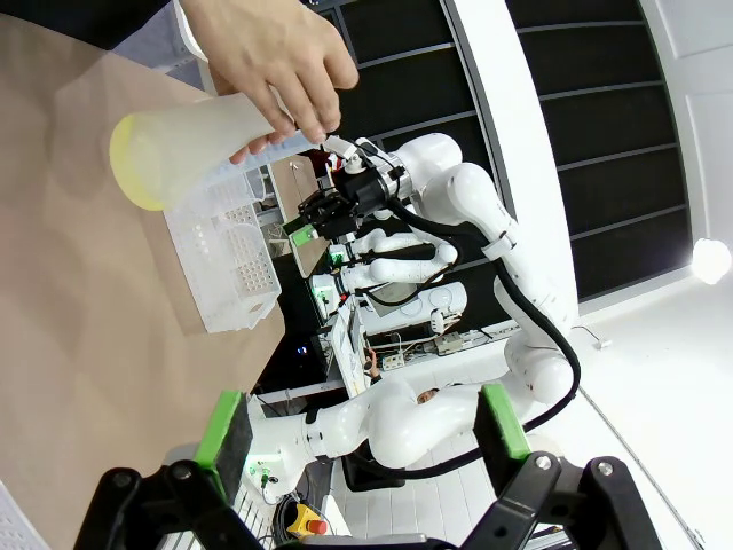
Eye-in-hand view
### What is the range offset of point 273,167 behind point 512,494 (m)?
1.64 m

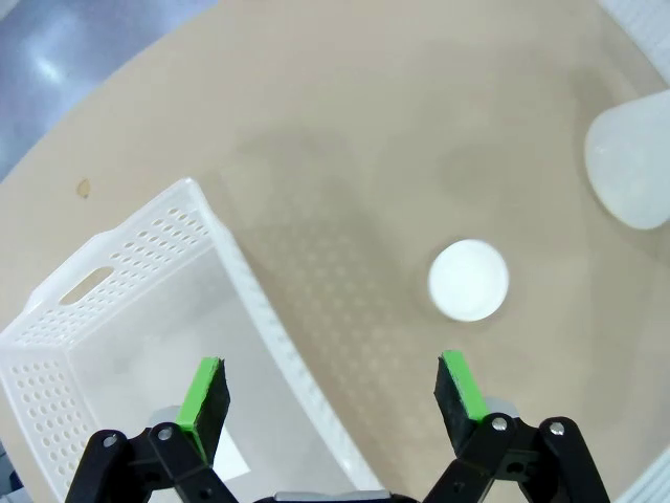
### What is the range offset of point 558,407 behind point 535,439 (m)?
0.15 m

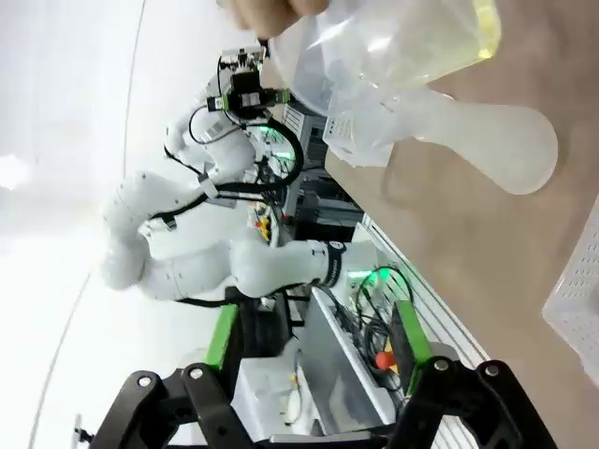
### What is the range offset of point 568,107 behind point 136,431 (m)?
0.20 m

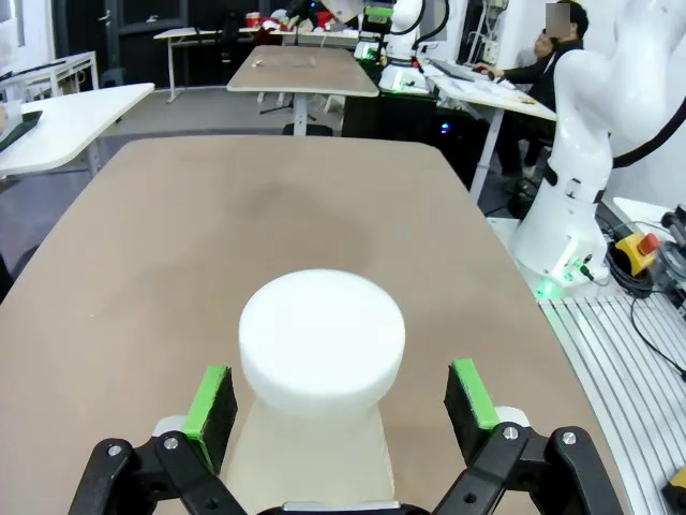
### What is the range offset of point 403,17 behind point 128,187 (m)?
0.83 m

